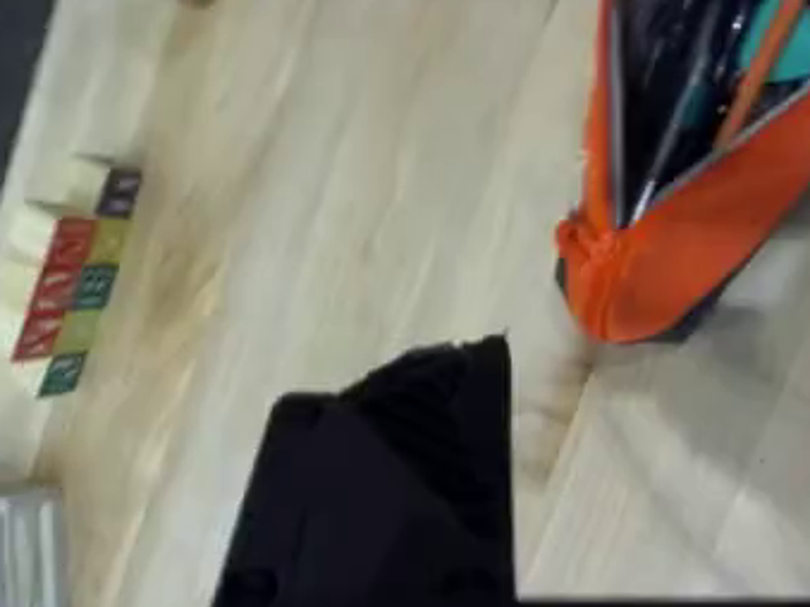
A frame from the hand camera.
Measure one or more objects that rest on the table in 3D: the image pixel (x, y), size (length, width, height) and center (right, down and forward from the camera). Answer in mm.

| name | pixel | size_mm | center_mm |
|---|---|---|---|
| colorful letter block | [75, 237] | [32, 11, 51] | [-184, -35, 546] |
| colorful letter block | [56, 287] | [27, 10, 52] | [-194, -7, 552] |
| colorful letter block | [39, 335] | [27, 9, 52] | [-205, 17, 557] |
| colorful letter block | [118, 197] | [29, 9, 22] | [-170, -67, 555] |
| colorful letter block | [108, 244] | [26, 8, 22] | [-177, -39, 559] |
| colorful letter block | [96, 283] | [29, 11, 21] | [-187, -10, 565] |
| colorful letter block | [80, 328] | [27, 9, 24] | [-198, 16, 569] |

